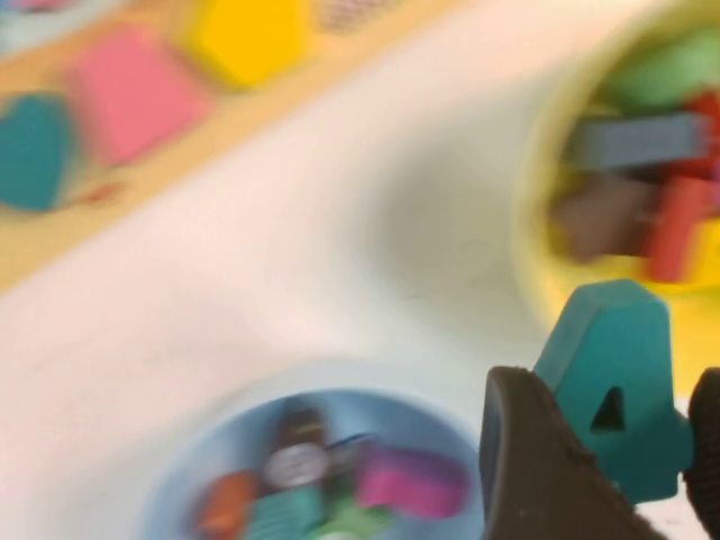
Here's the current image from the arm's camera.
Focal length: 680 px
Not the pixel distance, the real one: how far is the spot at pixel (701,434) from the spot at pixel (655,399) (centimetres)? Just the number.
1.0

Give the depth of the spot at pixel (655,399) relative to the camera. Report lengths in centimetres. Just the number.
11.2

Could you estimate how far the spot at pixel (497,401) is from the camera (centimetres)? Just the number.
10.4

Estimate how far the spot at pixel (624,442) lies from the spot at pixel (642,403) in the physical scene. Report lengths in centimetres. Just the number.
0.7

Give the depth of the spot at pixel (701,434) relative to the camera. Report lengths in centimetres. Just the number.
11.3

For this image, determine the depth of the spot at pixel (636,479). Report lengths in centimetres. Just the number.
11.7

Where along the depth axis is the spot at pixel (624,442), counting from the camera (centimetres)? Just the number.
11.4

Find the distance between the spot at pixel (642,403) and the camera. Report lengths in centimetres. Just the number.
11.2

